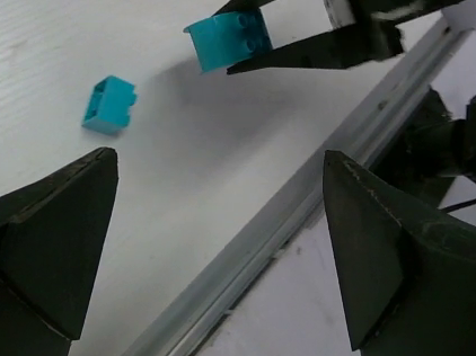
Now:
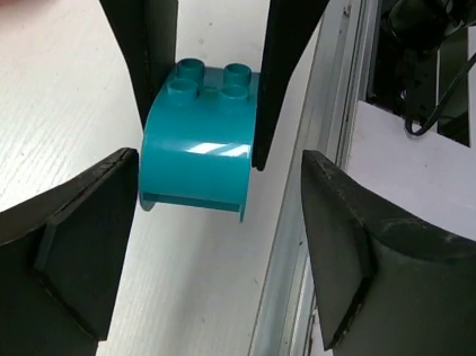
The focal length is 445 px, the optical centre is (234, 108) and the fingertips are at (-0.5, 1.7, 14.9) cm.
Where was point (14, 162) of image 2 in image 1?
[90, 26]
